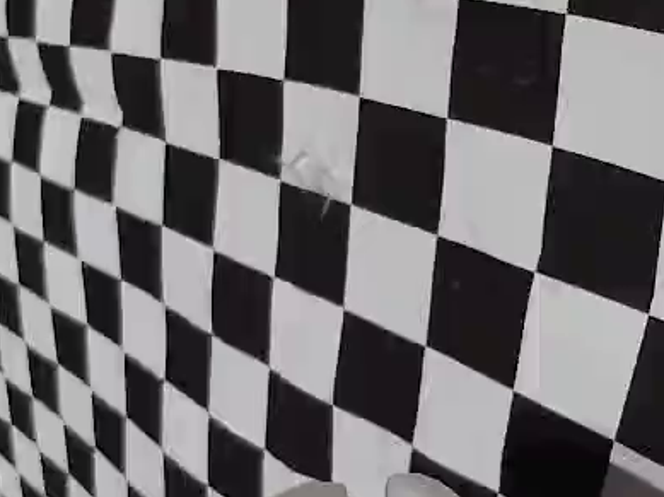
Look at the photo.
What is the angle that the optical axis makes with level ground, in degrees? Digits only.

42

